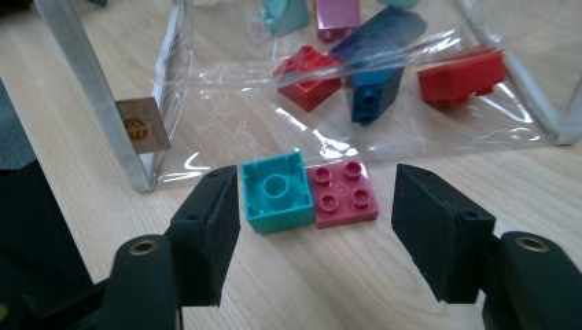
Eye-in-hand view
Query: Whats the length of the small label @ (x=140, y=114)
Give it in millimeters. Reply in plain English.
Result: I'd guess 29 millimeters.
Query: How wide is the small label @ (x=140, y=114), so I know how far to open the claw? Give it in millimeters. Reply in plain English.
Result: Around 18 millimeters across.
Query: what is distance of the small label @ (x=140, y=114) to the camera
Give it in millimeters. Reply in plain English.
Result: I'd estimate 148 millimeters.
Query: Estimate the distance that separates the small label @ (x=140, y=114) and the red block @ (x=341, y=184). Give it in millimeters. Reply in plain English.
Result: Roughly 107 millimeters in a straight line.
Query: The red block @ (x=341, y=184) — depth? Give it in millimeters. Reply in plain English.
Result: Roughly 155 millimeters from the viewpoint.
